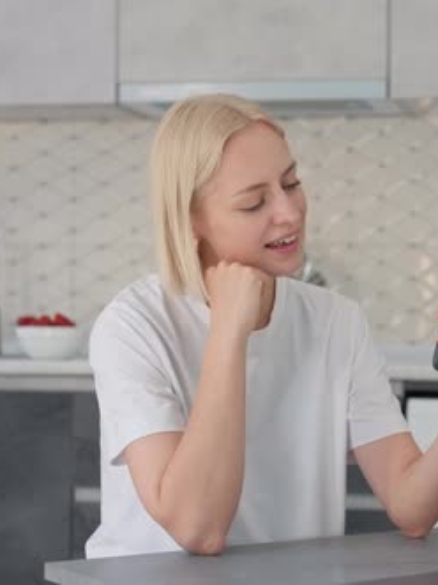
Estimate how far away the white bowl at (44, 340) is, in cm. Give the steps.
Edge pixels: (16, 340), (81, 340)
True size ≈ 17.0 cm
Size in the image = 81 − 16 = 65 px
Focal length ≈ 1290 px
Depth = focal length × true size ÷ size in the image = 1290 × 17.0 ÷ 65 = 337.4 cm
